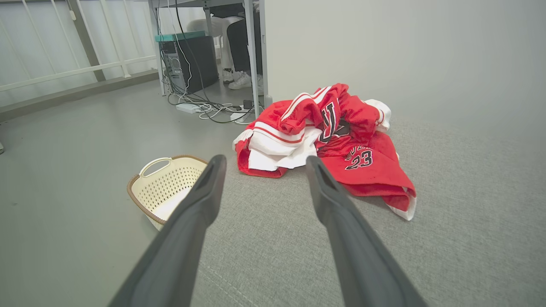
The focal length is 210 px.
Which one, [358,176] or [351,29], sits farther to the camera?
[351,29]

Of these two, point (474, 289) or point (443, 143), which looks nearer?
point (474, 289)

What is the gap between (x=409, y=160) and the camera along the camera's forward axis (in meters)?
0.304

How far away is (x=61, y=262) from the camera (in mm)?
604

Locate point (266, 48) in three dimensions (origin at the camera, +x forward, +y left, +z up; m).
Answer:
(0.928, 0.022, 0.439)

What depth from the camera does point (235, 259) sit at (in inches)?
8.79

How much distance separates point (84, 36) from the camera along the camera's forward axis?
2.128 meters

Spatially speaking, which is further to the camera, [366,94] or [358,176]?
[366,94]

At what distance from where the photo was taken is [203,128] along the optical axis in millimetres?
1502

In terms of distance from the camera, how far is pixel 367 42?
0.705 m

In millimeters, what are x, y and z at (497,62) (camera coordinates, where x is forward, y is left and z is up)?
(541, -621, 233)

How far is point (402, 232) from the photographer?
216 millimetres

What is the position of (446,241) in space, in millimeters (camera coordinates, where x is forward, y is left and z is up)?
(201, -174, -93)

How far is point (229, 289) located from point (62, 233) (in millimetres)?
865

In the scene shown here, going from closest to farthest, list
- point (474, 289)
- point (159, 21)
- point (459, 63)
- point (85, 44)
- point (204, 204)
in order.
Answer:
point (204, 204), point (474, 289), point (459, 63), point (159, 21), point (85, 44)

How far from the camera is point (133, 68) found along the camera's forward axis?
260.4 cm

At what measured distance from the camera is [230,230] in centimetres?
25.1

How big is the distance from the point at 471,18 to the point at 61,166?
185.5 centimetres

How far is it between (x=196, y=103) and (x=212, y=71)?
0.473 meters

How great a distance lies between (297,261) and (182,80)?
2.098 m

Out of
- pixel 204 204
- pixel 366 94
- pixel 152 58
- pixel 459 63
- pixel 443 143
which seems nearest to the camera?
pixel 204 204

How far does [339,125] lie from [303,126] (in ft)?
0.225

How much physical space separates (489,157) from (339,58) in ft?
1.991
